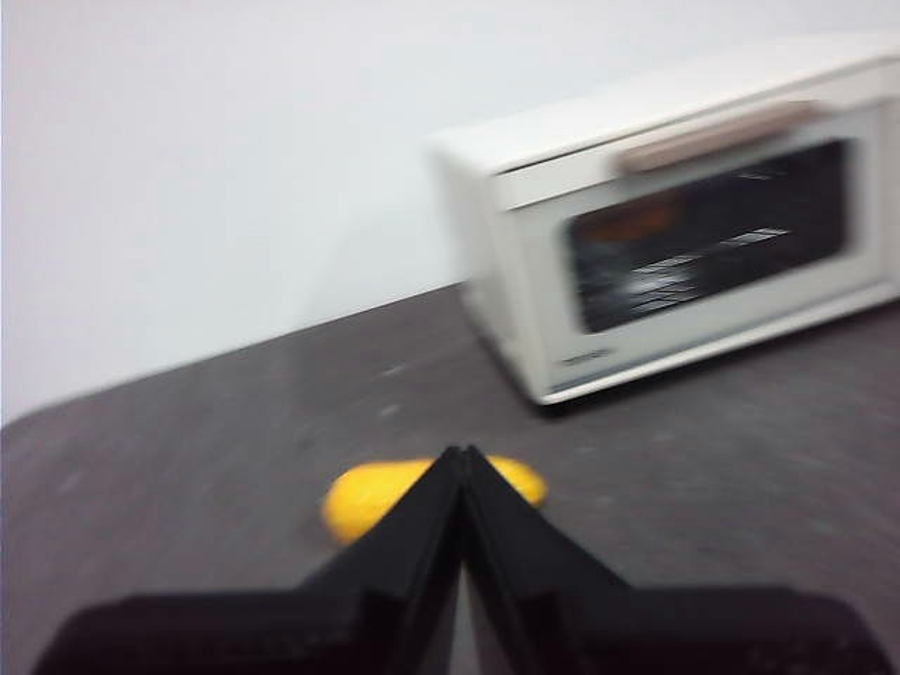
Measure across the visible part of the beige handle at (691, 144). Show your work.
Real span ≈ 12.7 cm
Endpoints: (621, 166), (817, 106)
Span in pixels = √((817 − 621)² + (166 − 106)²) = 205 px
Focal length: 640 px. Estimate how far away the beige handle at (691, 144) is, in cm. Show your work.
Depth = focal length × real span ÷ span in pixels = 640 × 12.7 ÷ 205 = 39.6 cm
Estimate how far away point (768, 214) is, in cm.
44.8
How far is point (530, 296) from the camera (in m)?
0.43
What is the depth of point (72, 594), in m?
0.43
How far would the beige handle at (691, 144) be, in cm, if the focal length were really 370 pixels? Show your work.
Depth = focal length × real span ÷ span in pixels = 370 × 12.7 ÷ 205 = 22.9 cm
